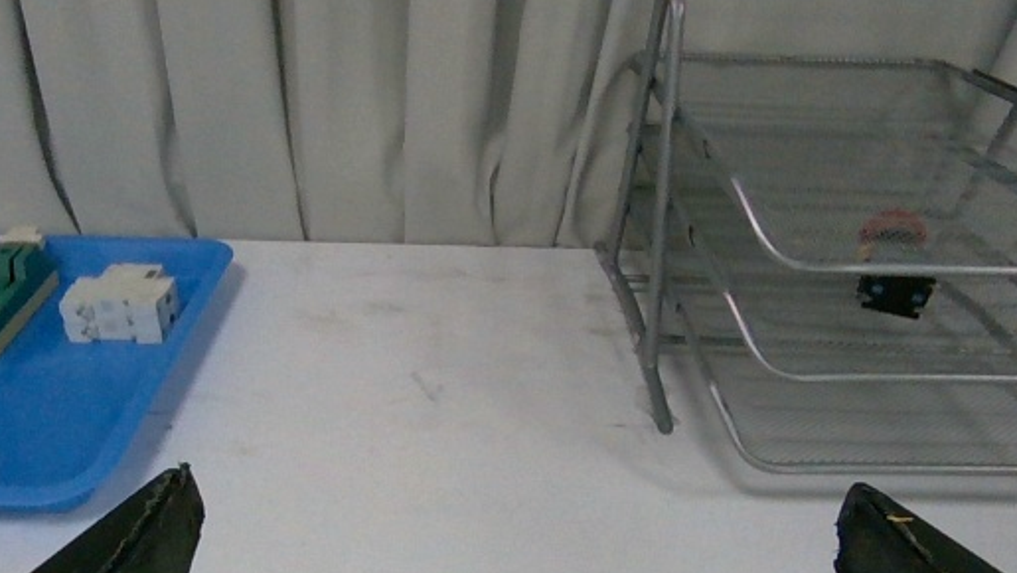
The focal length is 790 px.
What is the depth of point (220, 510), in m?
0.454
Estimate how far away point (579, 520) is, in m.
0.451
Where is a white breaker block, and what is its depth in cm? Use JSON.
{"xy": [131, 303], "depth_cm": 58.7}
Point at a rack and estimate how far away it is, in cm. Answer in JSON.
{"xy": [913, 208], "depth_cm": 69.5}
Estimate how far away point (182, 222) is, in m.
0.752
